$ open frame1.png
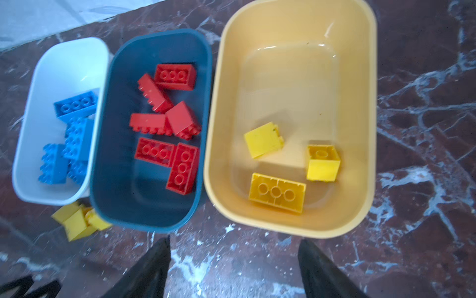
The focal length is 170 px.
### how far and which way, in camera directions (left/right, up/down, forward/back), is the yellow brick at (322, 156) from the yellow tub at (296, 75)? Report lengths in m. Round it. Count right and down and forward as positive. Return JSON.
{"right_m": 0.02, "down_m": 0.11, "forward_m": -0.04}

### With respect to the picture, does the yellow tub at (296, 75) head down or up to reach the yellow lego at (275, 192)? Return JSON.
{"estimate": "down"}

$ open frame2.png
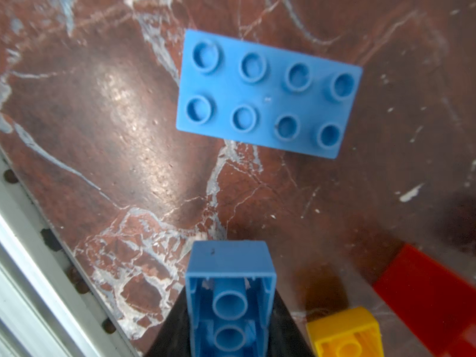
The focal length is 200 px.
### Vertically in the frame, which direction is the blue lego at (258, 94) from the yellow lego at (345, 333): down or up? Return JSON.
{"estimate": "up"}

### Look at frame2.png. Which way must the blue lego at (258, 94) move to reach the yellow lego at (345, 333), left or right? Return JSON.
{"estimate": "right"}

